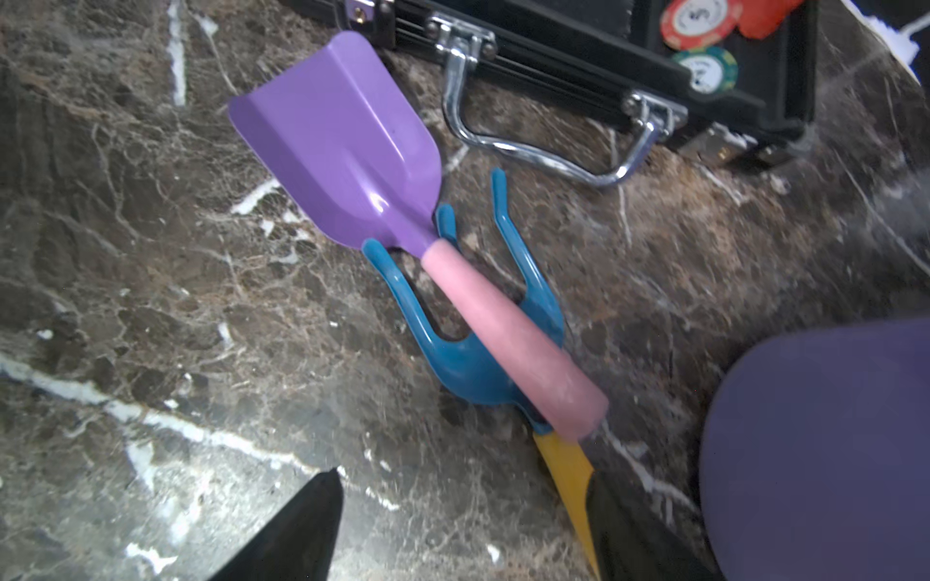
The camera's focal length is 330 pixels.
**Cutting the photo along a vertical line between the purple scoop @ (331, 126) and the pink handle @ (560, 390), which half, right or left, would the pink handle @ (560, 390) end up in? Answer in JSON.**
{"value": "right"}

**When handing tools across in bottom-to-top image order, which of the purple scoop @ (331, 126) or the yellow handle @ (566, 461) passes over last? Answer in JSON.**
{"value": "the purple scoop"}

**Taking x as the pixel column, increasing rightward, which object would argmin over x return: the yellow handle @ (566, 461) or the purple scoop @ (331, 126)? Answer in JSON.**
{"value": "the purple scoop"}

